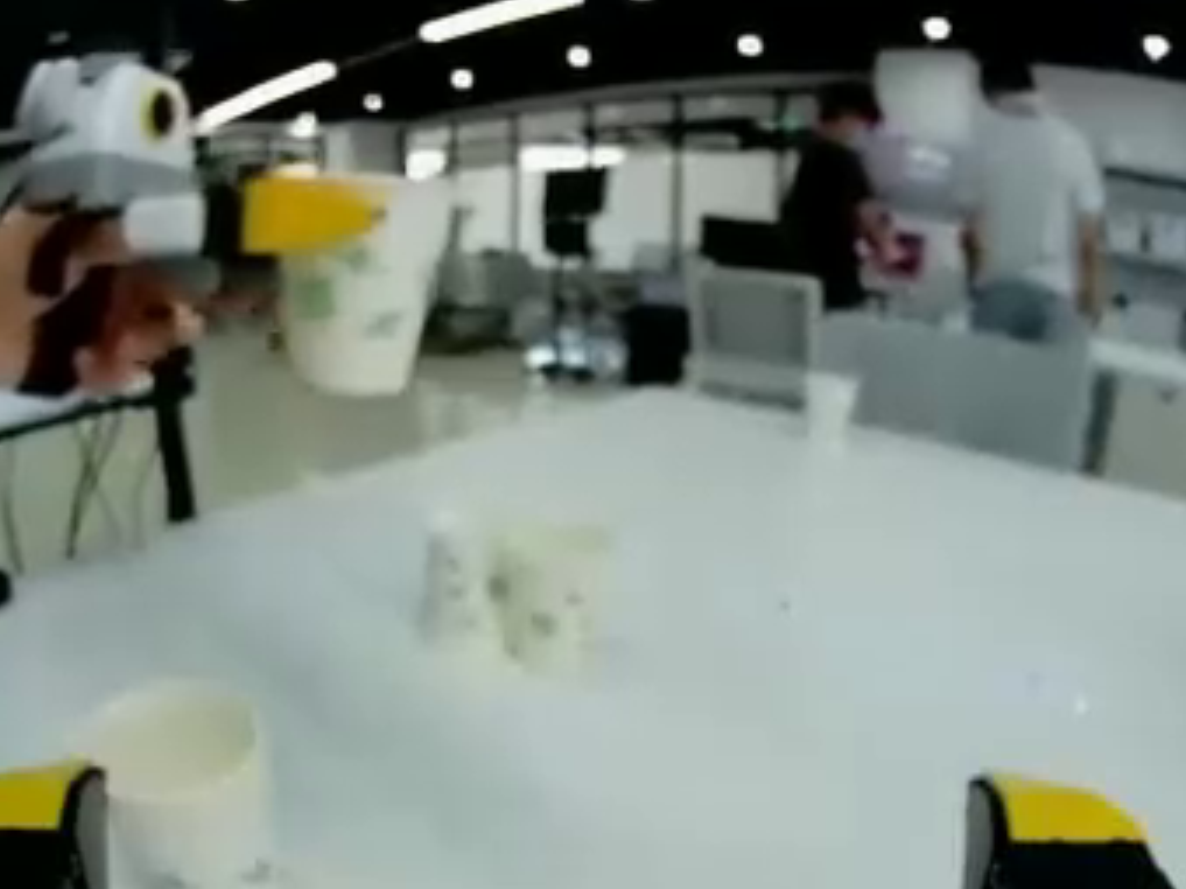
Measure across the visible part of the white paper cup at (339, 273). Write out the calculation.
Actual size ≈ 5.8 cm
Endpoints: (283, 259), (429, 298)
Size in the image = √((429 - 283)² + (298 - 259)²) = 151 px
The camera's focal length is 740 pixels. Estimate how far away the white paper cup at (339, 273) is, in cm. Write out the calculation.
Distance = focal length · actual size / size in the image = 740 · 5.8 / 151 = 28.4 cm
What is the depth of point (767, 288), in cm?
206.6
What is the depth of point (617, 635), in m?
0.511
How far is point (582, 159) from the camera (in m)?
5.810
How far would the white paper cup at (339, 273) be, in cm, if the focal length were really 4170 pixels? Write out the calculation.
Distance = focal length · actual size / size in the image = 4170 · 5.8 / 151 = 160.2 cm
